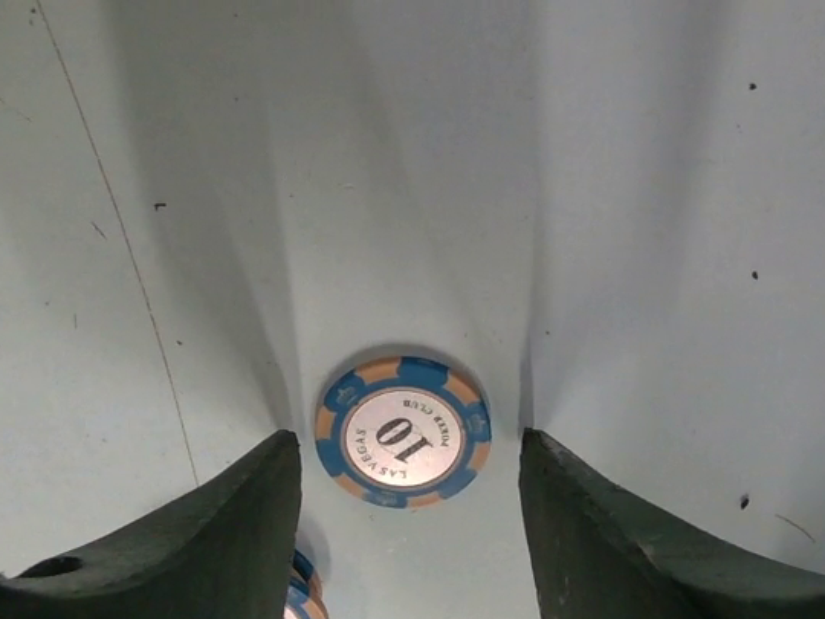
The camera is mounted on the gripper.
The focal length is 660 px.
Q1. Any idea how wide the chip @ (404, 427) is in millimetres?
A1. 39 millimetres

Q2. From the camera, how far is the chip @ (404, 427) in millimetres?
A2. 150 millimetres

